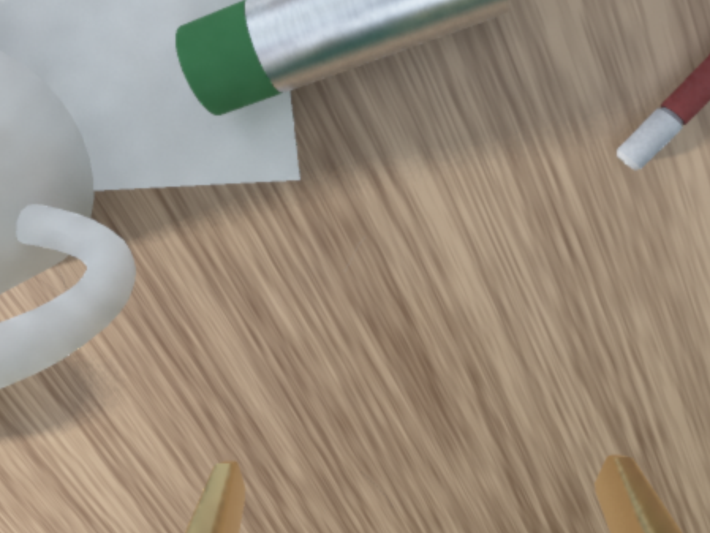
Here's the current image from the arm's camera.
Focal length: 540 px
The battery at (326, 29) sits 11.2cm from the camera.
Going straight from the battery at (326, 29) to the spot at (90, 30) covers 6.8cm.
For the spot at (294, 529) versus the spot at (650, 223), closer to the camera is the spot at (650, 223).
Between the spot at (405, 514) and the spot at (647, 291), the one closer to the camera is the spot at (647, 291).
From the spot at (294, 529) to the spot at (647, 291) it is 14.0cm.
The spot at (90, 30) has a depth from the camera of 13.9cm.
